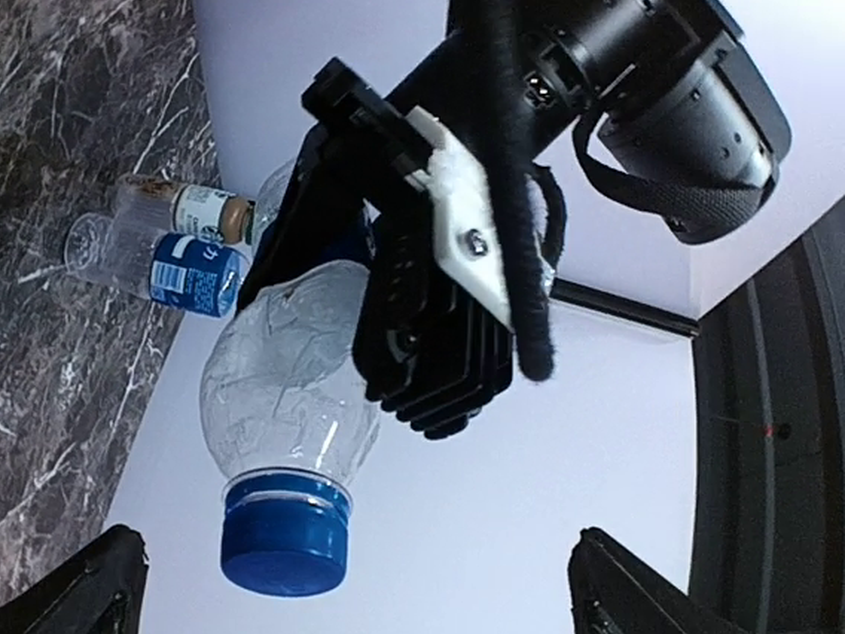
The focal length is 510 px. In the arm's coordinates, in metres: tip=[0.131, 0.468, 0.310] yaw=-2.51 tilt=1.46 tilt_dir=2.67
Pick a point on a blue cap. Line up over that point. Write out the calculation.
Blue cap: pixel (284, 542)
Where the gripper would land: (302, 551)
Gap right in the picture ≈ 0.000 m
Gap up in the picture ≈ -0.002 m
Picture right, in the arm's axes = (cos(yaw), sin(yaw)) = (cos(-2.51), sin(-2.51)) = (-0.807, -0.590)
Picture up, in the arm's axes = (-sin(yaw), cos(yaw)) = (0.590, -0.807)
Move = gap right × picture right + gap up × picture up = 0.000 × (-0.807, -0.590) + (-0.002) × (0.590, -0.807) = (-0.001, 0.002) m
New position = tip + move = (0.131, 0.468) + (-0.001, 0.002) = (0.130, 0.470) m
Distance to move = √((-0.001)² + 0.002²) = 0.002 m
Lined up already (within 0.02 m)? 0.002 < 0.02, so yes
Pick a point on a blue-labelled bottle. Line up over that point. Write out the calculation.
Blue-labelled bottle: pixel (185, 273)
Where the gripper would land: (302, 551)
Gap right in the picture ≈ 0.053 m (as if seen from straight overhead; perspective puts the point's pixel left of the landing spot)
Gap up in the picture ≈ -0.309 m (as if seen from straight overhead; perspective puts the point's pixel above the landing spot)
Picture right, in the arm's axes = (cos(yaw), sin(yaw)) = (cos(-2.51), sin(-2.51)) = (-0.807, -0.590)
Picture up, in the arm's axes = (-sin(yaw), cos(yaw)) = (0.590, -0.807)
Move = gap right × picture right + gap up × picture up = 0.053 × (-0.807, -0.590) + (-0.309) × (0.590, -0.807) = (-0.225, 0.218) m
New position = tip + move = (0.131, 0.468) + (-0.225, 0.218) = (-0.094, 0.686) m
Distance to move = √((-0.225)² + 0.218²) = 0.313 m
Lined up already (within 0.02 m)? 0.313 ≥ 0.02, so no
